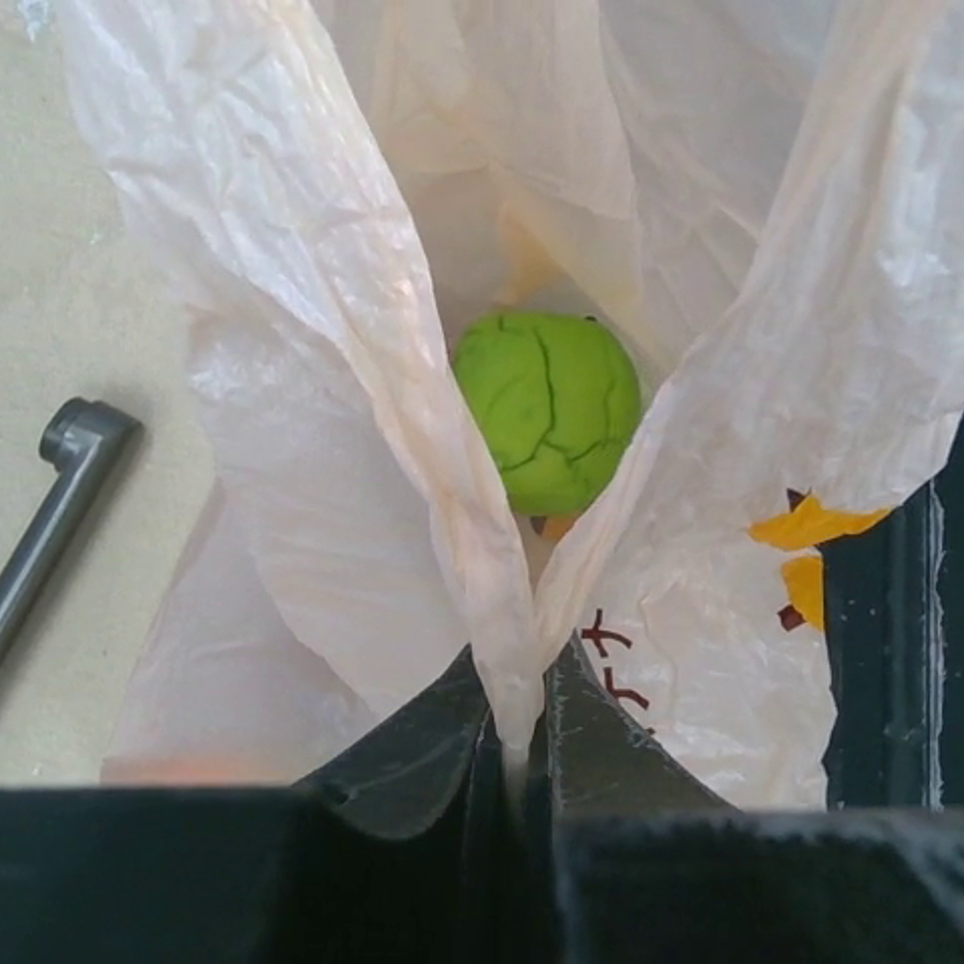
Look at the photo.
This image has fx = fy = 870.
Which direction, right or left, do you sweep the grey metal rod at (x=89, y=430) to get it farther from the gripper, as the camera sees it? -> left
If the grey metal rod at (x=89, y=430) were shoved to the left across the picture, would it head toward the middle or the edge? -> the edge
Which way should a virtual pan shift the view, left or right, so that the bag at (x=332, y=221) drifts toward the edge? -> right
